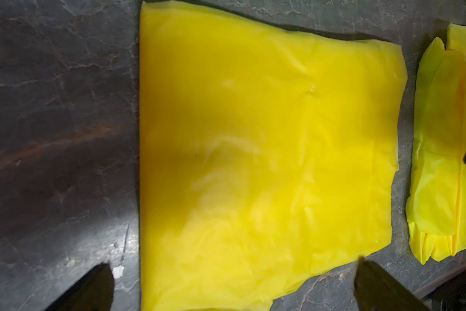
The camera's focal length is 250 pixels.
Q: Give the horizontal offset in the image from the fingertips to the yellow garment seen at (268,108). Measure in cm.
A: Right 2.3 centimeters.
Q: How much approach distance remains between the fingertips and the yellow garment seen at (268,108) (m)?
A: Approximately 0.098 meters.
